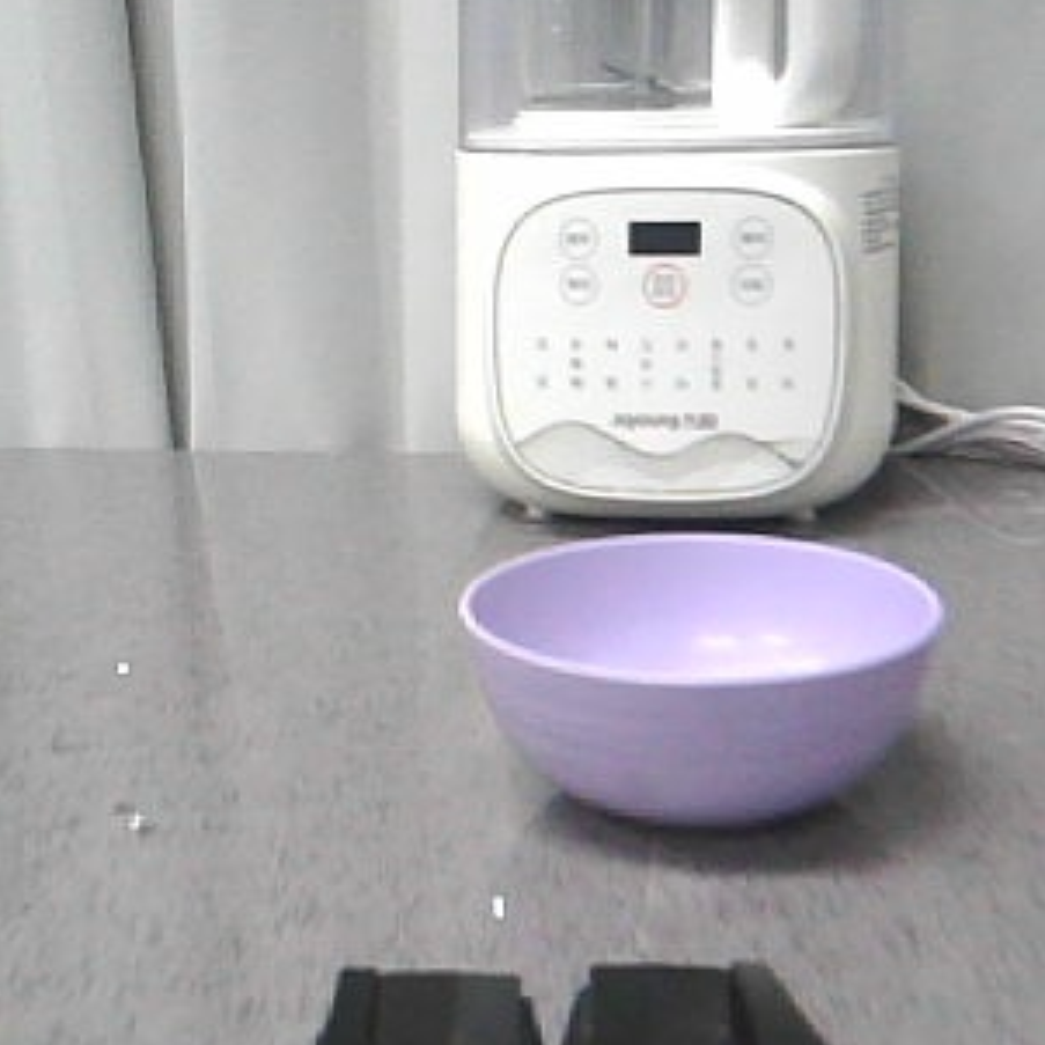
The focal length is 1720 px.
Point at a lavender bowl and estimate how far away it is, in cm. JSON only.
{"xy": [588, 637], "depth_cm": 52.3}
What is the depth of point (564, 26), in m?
0.803
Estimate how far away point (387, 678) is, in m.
0.595
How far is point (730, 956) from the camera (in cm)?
40.3
